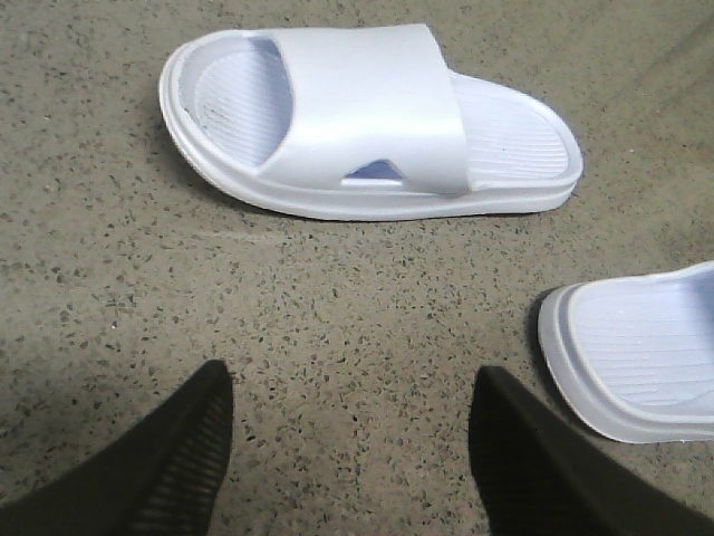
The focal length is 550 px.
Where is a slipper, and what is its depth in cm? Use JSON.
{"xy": [326, 123], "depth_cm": 22.3}
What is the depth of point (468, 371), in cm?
25.8
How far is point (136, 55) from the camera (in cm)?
25.6
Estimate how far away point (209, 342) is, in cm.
21.0
